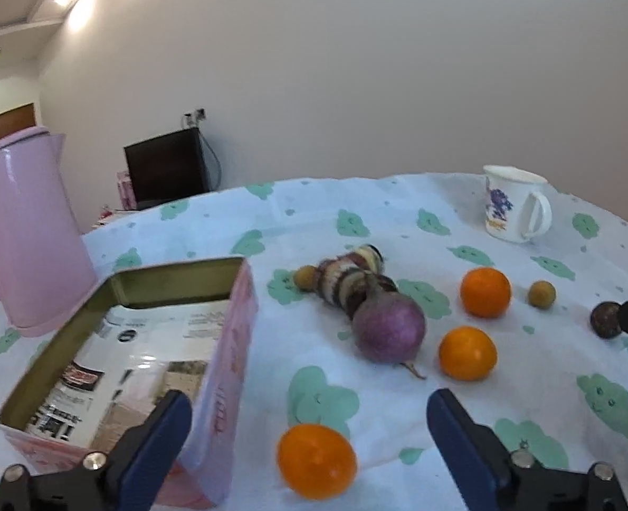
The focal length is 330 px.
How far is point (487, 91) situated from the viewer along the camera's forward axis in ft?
3.478

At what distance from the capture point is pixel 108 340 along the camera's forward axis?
24.4cm

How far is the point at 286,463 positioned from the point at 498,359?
0.169 metres

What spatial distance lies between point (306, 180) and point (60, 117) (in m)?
3.647

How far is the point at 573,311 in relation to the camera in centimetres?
24.0

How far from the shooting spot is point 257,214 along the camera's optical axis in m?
0.449

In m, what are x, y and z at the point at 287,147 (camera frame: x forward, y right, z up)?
(1.573, -0.129, 0.550)

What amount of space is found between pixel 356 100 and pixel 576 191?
3.393 feet

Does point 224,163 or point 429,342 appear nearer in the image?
point 429,342

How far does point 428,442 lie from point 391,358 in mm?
60

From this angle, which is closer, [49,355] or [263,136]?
[49,355]

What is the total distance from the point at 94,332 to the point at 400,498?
278 mm

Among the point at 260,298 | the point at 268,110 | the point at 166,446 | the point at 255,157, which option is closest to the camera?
the point at 166,446

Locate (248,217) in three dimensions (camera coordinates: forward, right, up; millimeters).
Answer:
(445, -91, 54)

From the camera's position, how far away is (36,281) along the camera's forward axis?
0.259m

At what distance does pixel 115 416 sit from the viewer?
169 mm

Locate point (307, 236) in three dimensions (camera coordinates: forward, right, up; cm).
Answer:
(42.6, -0.8, 2.5)

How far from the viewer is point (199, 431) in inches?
4.71

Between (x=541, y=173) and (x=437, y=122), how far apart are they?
48.6 cm

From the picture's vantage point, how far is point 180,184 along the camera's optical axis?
1.824 m

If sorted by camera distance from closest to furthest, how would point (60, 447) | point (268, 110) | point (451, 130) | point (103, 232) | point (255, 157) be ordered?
point (60, 447) → point (103, 232) → point (451, 130) → point (268, 110) → point (255, 157)

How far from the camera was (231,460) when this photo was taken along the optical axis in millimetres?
144

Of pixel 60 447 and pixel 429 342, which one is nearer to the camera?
pixel 60 447
